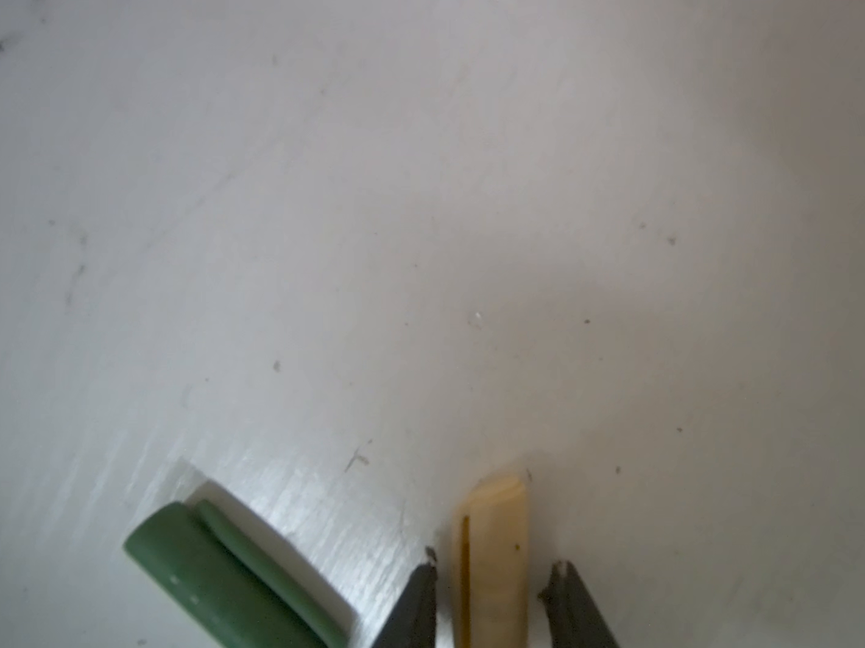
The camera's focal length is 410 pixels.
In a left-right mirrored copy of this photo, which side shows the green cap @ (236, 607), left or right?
Right
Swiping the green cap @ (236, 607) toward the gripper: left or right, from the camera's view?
Right
